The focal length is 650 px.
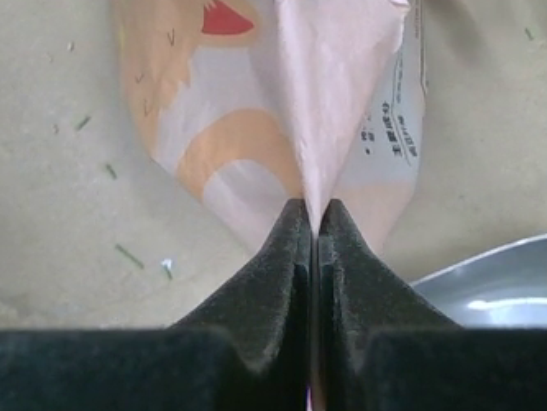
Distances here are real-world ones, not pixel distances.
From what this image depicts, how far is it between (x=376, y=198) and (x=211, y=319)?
0.261 feet

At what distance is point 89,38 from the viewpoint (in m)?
0.31

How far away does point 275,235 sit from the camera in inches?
4.65

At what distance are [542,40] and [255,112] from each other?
0.606 ft

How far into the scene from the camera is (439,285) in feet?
0.90

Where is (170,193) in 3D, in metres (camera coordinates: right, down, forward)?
(-0.048, -0.006, 0.308)

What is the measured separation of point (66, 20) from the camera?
12.22 inches

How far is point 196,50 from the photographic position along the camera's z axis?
0.17 metres

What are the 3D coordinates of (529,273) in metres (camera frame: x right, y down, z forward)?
(0.112, 0.030, 0.277)

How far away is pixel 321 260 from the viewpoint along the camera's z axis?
0.11 meters

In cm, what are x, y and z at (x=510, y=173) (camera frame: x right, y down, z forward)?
(10.6, -1.4, 28.2)

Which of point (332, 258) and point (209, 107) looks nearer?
point (332, 258)

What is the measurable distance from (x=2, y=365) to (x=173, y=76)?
0.499ft

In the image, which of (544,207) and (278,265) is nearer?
(278,265)

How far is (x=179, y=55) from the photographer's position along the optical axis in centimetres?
17.6

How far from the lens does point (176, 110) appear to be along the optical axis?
179 millimetres

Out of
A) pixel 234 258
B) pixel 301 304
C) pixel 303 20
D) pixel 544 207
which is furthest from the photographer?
pixel 234 258

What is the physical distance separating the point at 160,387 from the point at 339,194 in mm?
110

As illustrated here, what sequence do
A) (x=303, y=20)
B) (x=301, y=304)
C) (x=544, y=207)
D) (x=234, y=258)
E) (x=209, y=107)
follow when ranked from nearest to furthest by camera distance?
1. (x=301, y=304)
2. (x=303, y=20)
3. (x=209, y=107)
4. (x=544, y=207)
5. (x=234, y=258)

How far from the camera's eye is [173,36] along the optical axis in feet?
0.58

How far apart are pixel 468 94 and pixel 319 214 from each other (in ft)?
0.60

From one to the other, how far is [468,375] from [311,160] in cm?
8.7

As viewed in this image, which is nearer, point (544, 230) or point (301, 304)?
point (301, 304)
